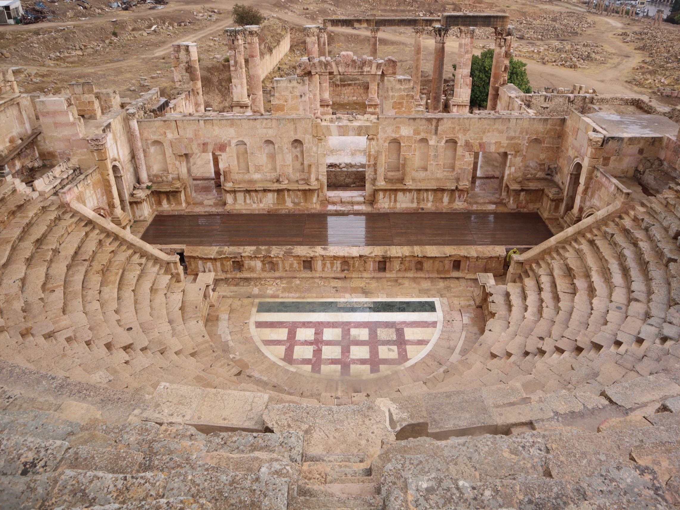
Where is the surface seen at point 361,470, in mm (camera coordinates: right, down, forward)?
(281, 2749, 6463)

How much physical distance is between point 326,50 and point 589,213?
60.6 feet

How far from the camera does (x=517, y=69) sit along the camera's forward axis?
97.0ft

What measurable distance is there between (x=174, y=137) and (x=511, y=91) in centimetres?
1519

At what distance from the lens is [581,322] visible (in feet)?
39.1

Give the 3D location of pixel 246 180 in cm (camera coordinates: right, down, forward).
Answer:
(-351, -279, 1910)

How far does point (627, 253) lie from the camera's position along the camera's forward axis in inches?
511

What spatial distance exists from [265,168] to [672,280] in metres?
13.4

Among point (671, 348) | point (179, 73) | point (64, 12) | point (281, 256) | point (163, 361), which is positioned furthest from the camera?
point (64, 12)

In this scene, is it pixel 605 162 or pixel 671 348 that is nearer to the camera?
pixel 671 348

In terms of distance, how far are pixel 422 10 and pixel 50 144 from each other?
56.7 m

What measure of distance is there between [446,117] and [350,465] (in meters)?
14.3

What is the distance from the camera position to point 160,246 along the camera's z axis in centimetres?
1645

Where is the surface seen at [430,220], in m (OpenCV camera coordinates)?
(3.29, -1.26, 18.46)

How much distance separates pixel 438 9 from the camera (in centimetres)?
6313

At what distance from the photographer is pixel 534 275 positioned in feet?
48.9

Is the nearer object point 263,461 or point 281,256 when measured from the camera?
point 263,461

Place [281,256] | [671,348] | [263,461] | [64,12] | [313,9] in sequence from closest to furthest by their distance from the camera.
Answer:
[263,461], [671,348], [281,256], [64,12], [313,9]

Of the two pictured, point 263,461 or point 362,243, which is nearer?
point 263,461

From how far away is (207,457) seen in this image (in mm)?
5749

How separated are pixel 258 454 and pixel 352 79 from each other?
35435 millimetres

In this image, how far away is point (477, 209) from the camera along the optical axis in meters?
19.0

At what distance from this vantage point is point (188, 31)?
44.3 meters
